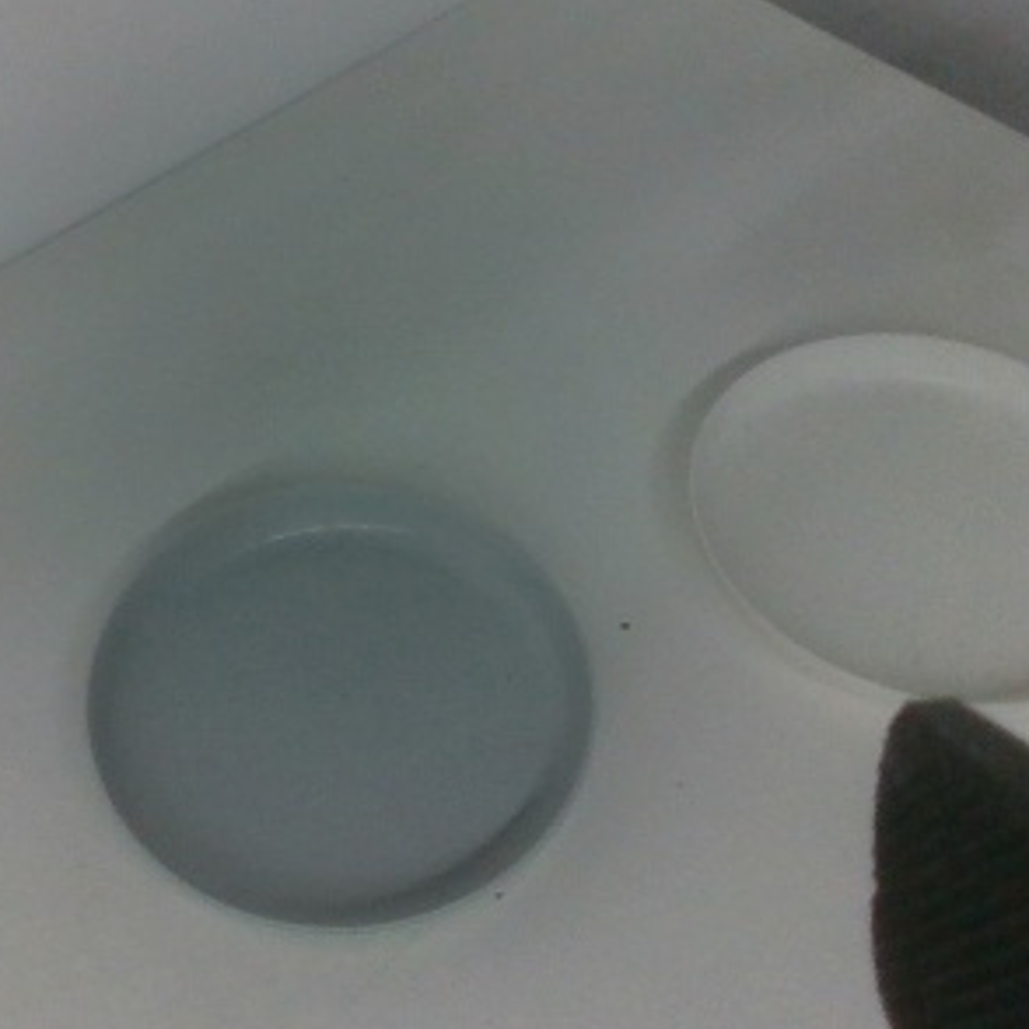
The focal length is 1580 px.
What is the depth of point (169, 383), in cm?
70.8
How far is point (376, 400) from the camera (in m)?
0.69
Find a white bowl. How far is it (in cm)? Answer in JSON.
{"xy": [925, 509], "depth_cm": 63.7}
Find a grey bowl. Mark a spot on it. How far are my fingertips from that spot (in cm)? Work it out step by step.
Where the fingertips would meet: pixel (406, 816), depth ≈ 11.9 cm
Grey bowl: pixel (341, 705), depth ≈ 59.3 cm
Forward = object depth - fingertip depth = 59.3 - 11.9 = 47.4 cm
Right of the fingertips ≈ -1.0 cm
Down from the fingertips ≈ 7.3 cm
Total distance = sqrt(forward^2 + right^2 + down^2) = sqrt(47.4^2 + (-1.0)^2 + 7.3^2) = 48.0 cm
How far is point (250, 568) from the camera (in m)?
0.64
